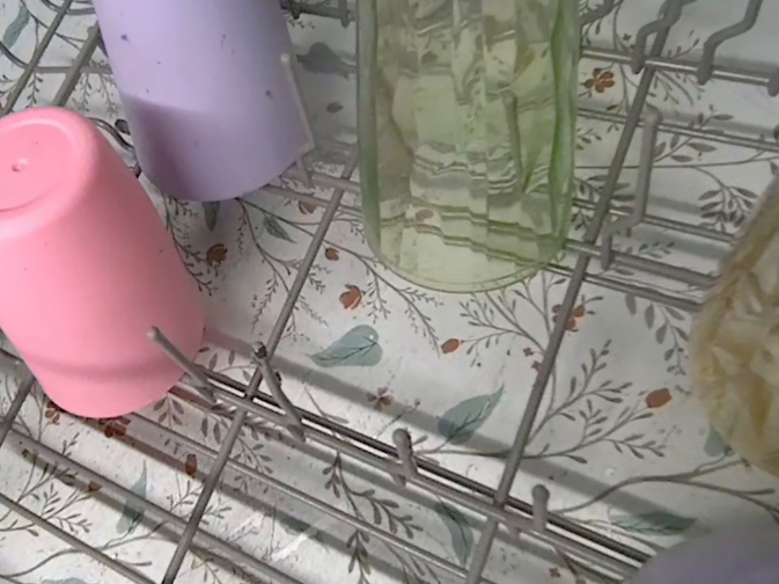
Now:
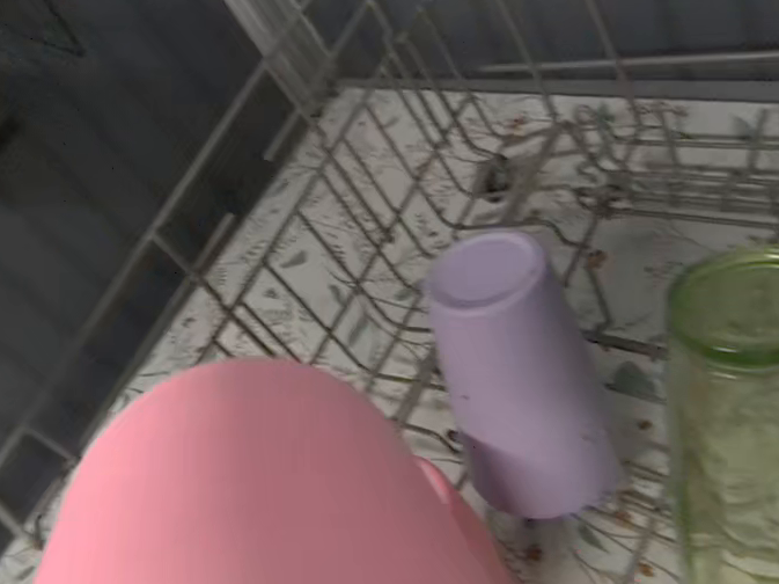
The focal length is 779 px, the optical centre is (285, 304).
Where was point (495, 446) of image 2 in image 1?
[164, 105]
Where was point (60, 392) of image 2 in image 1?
out of view
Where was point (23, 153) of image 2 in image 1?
out of view
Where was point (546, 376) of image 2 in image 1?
out of view
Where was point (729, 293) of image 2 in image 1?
out of view
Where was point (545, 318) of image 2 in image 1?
out of view
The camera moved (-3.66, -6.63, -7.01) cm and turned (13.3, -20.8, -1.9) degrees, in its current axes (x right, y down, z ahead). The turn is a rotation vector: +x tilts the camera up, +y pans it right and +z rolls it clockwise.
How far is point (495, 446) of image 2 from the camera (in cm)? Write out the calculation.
Same point in image 1: (164, 105)
Lens distortion: small, but non-square pixels can throw off triangulation
Depth by eye: about 38.4 cm
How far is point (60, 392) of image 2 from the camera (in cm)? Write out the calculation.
Same point in image 1: out of view, so can't triangulate
Depth by eye: about 83.3 cm
